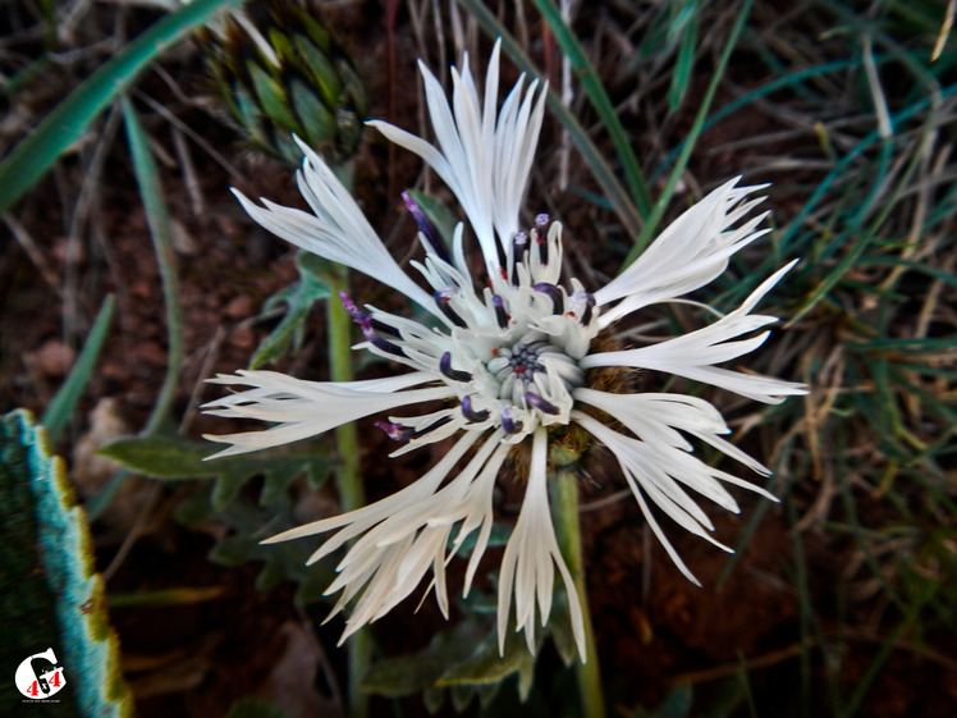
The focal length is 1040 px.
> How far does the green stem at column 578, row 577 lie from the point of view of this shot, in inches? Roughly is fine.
Maybe 4 inches.
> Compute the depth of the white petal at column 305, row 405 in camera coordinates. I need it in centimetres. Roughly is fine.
I'd say 9 centimetres.
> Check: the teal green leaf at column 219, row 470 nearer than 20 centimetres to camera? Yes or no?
yes
